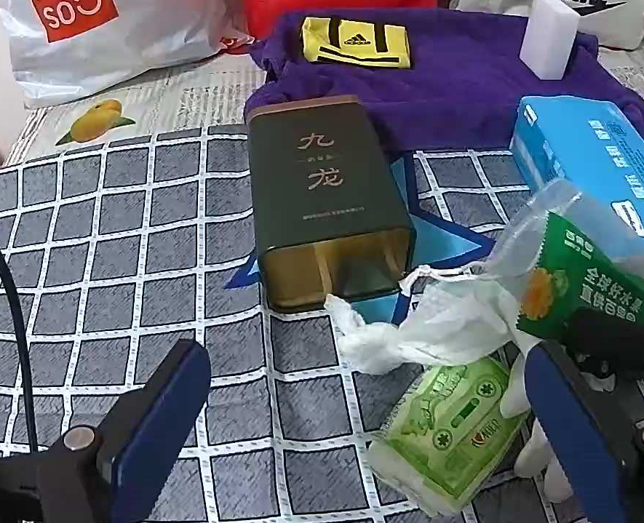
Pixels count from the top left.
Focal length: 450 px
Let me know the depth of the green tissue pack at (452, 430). about 18.5 cm
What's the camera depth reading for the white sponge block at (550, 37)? about 36.4 cm
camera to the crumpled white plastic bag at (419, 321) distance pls about 19.8 cm
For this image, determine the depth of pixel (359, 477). about 20.1 cm
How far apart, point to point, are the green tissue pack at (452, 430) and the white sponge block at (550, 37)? about 38.8 cm
